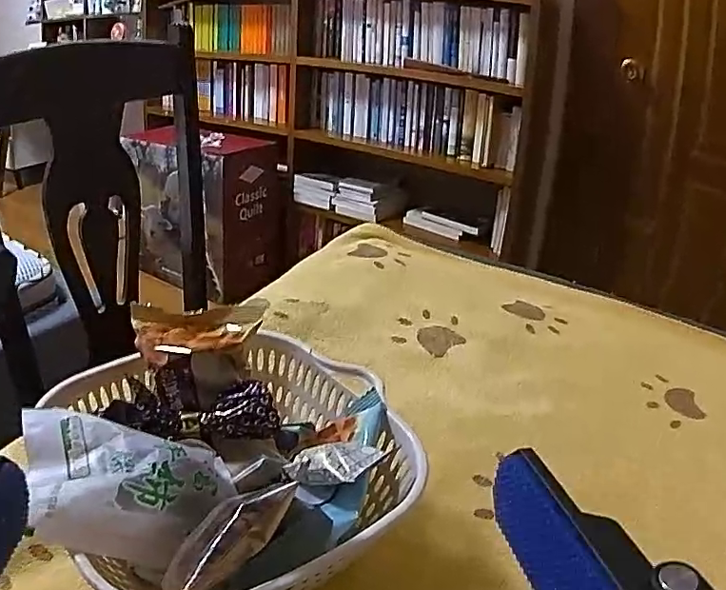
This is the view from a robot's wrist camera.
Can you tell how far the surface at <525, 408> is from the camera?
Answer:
41.9cm
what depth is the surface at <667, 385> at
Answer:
45.9cm
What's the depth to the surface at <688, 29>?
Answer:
139.1cm
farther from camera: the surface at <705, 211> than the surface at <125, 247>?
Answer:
yes
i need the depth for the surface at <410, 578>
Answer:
28.5cm
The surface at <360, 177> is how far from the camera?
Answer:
206.4cm
